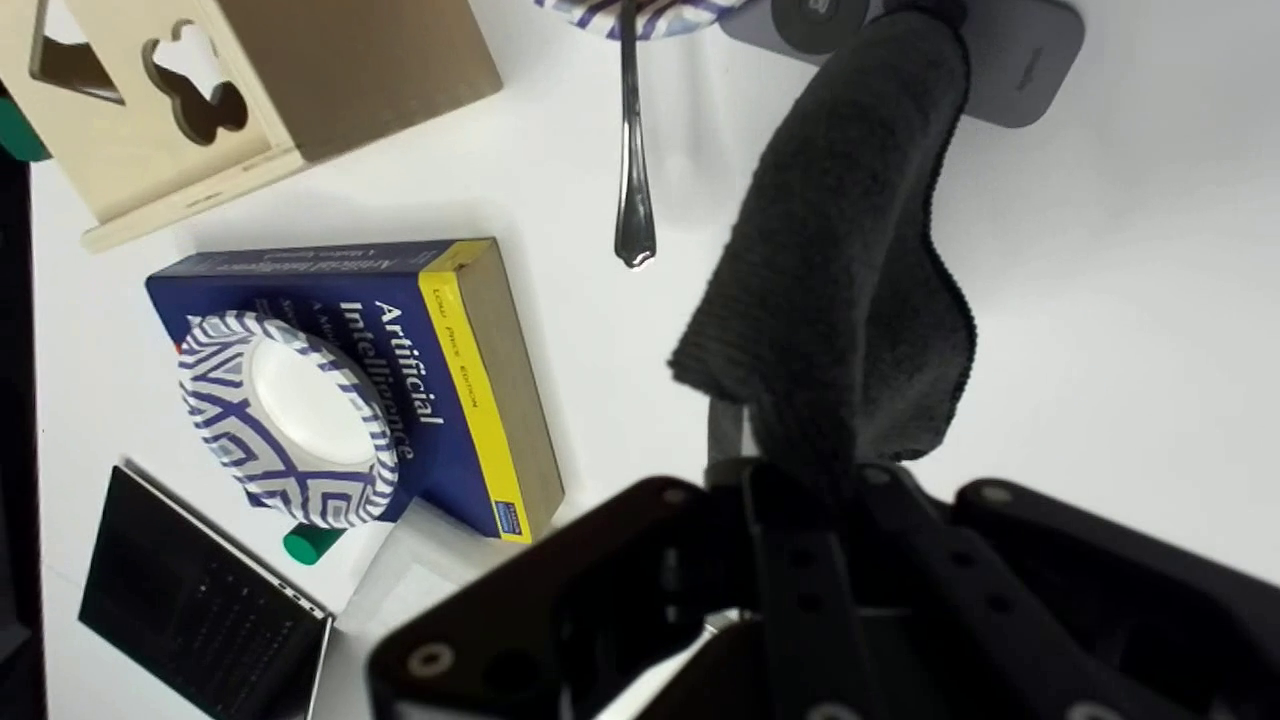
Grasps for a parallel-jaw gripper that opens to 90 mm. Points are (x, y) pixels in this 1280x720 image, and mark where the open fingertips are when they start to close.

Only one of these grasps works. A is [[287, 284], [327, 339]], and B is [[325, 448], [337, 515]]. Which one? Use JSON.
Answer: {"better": "B", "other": "off_balance"}

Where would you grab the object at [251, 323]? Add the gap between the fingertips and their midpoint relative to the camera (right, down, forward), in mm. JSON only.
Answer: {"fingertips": [[214, 294], [270, 355]], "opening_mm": 46, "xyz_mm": [-240, -23, 439]}

